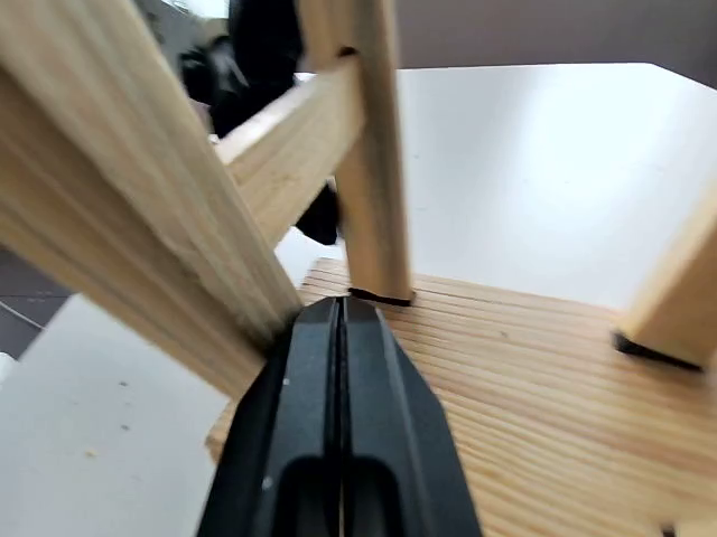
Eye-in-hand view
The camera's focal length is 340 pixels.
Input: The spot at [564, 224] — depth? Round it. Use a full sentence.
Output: The distance from the camera to the spot at [564, 224] is 29 centimetres.
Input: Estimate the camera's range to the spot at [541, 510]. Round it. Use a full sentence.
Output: Along the camera's viewing axis, the spot at [541, 510] is 12 centimetres out.
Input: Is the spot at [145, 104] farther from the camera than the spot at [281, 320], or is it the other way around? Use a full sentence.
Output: As for the spot at [145, 104] and the spot at [281, 320], the farther away is the spot at [281, 320].
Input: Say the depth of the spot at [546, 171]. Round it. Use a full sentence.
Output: Looking through the camera, the spot at [546, 171] is about 37 centimetres away.
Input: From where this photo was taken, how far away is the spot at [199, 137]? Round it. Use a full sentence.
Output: The spot at [199, 137] appears at a camera distance of 7 centimetres.
